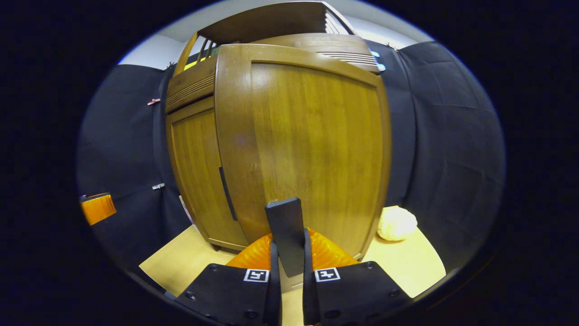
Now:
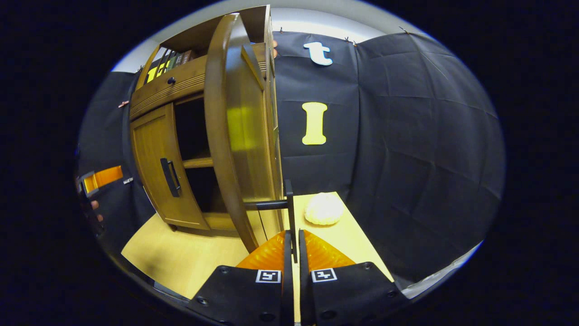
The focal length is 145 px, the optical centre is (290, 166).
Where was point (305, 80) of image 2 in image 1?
hidden
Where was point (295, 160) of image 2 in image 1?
hidden
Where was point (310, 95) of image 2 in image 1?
hidden
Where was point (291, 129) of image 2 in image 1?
hidden
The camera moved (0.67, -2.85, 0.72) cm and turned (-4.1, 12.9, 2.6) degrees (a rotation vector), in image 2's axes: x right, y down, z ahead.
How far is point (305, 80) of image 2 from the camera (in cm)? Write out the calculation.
Same point in image 1: hidden, so can't triangulate
Depth by eye: about 80.1 cm
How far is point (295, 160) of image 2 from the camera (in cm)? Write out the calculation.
Same point in image 1: hidden, so can't triangulate
Depth by eye: about 90.6 cm
